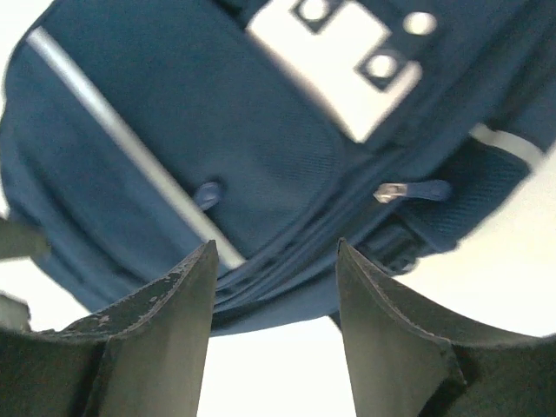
Give me the range from the camera to the metal zip puller seen at (x=412, y=191). (Unit: inches)

9.4 inches

Depth estimate for the spot at (x=142, y=110), please. (Unit: inches)

10.0 inches

how far apart the metal zip puller seen at (x=412, y=191) and the spot at (x=144, y=367)
(Unit: inches)

8.1 inches

depth of the spot at (x=452, y=25) relative to the spot at (x=369, y=375), how much more
(Unit: inches)

5.3 inches

Estimate depth: the spot at (x=200, y=318). (Unit: inches)

4.6 inches

Report the point-to-point distance between the spot at (x=67, y=53) and the spot at (x=452, y=25). (Unit: inches)

10.5 inches

Would you say the spot at (x=67, y=53) lies more than 17 inches from where the camera is?

No

Please tell me the depth of the spot at (x=144, y=367) as seen from the camera. (Unit: inches)

2.7 inches

